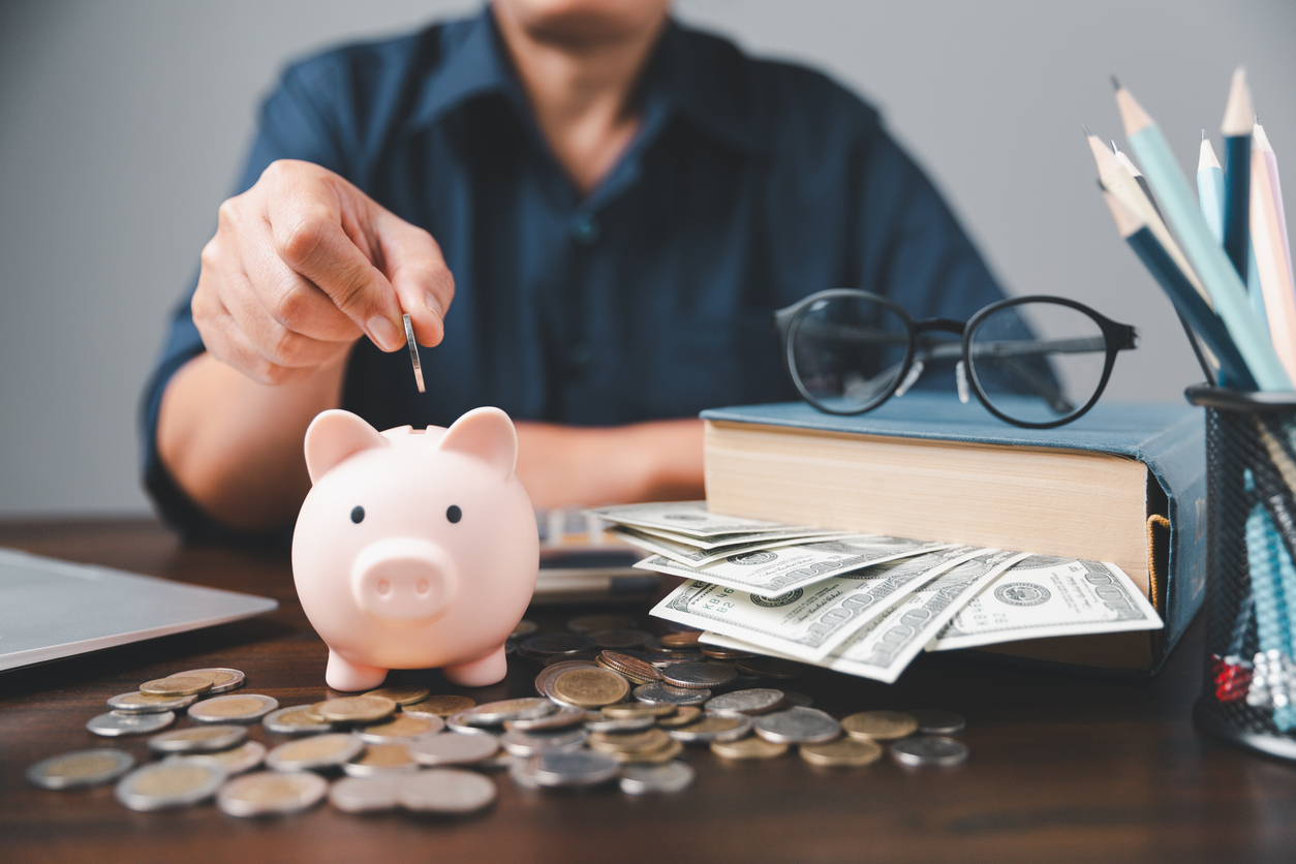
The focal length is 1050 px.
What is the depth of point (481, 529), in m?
0.312
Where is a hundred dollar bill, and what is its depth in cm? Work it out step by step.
Pixel: (806, 605)
Edge pixels: (651, 613), (985, 551)
Size in pixels = √((985 − 651)² + (613 − 551)²) = 340 px
True size ≈ 10.6 cm
Distance from the camera = focal length × true size / size in pixels = 1050 × 10.6 / 340 = 32.7 cm
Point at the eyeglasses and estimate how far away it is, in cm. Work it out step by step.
Pixel: (986, 352)
Edge pixels: (781, 345), (1132, 347)
Size in pixels = √((1132 − 781)² + (347 − 345)²) = 351 px
True size ≈ 15.5 cm
Distance from the camera = focal length × true size / size in pixels = 1050 × 15.5 / 351 = 46.4 cm
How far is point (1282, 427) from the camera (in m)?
0.271
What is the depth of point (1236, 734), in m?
0.283
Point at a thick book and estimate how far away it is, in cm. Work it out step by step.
Pixel: (989, 494)
Edge pixels: (705, 439), (1203, 532)
Size in pixels = √((1203 − 705)² + (532 − 439)²) = 507 px
True size ≈ 17.3 cm
Distance from the camera = focal length × true size / size in pixels = 1050 × 17.3 / 507 = 35.8 cm
